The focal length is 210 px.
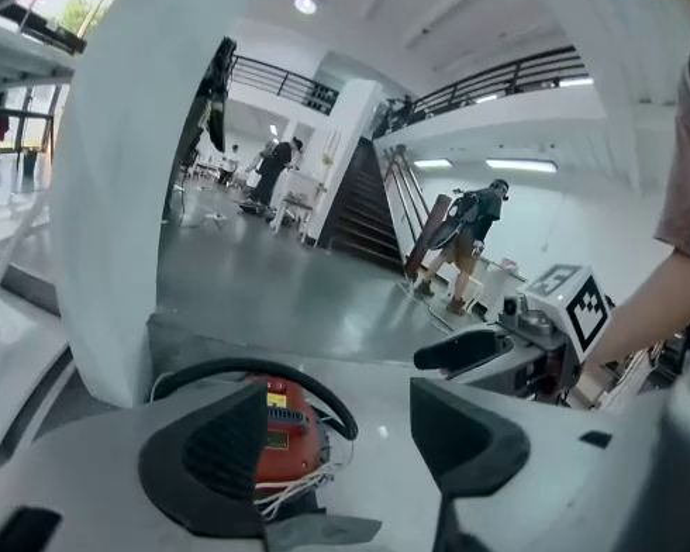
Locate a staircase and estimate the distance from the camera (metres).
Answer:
(364, 213), 3.304 metres

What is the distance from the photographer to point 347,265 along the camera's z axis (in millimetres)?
2255

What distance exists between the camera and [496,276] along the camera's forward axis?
2.598 m

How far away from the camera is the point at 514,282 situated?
90.64 inches

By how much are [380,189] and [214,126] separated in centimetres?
342.9

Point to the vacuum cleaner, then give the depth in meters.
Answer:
(286, 437), 0.326 meters

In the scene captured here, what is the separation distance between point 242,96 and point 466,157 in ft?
17.582

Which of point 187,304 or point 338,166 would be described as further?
point 338,166

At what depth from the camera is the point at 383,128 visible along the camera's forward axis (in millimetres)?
5516

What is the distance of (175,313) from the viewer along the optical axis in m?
0.646

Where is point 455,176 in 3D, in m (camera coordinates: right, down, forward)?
(2.400, -2.163, 4.117)

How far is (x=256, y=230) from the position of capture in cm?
212.7

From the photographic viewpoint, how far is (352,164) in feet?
7.217

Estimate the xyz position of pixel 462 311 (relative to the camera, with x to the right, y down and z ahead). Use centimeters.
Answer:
(145.4, 43.8, 242.5)

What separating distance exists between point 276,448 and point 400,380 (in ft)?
2.475

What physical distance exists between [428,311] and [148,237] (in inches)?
79.14

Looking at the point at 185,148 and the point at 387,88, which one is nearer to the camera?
the point at 185,148

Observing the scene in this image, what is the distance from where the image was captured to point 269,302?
3.304ft

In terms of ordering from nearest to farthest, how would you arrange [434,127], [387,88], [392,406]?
[392,406] → [434,127] → [387,88]
